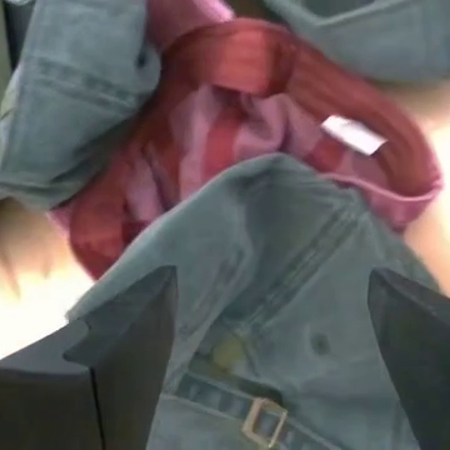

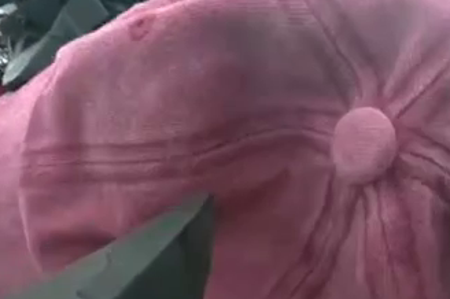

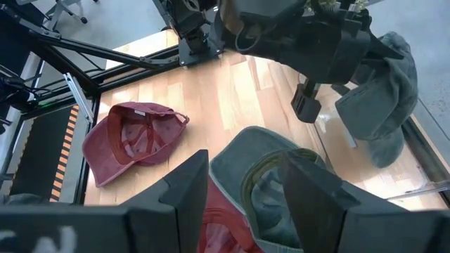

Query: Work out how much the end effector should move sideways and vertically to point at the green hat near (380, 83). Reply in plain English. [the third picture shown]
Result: Needs 181 mm right and 5 mm up to point at the green hat near (380, 83).
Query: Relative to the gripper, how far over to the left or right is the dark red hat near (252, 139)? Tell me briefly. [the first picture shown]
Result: Something like 3 mm left.
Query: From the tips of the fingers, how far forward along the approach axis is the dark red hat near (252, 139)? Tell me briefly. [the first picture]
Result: Around 119 mm forward.
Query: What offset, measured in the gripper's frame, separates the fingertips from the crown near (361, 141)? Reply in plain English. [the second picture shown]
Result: 6 mm right, 20 mm up and 1 mm forward, relative to the hand.
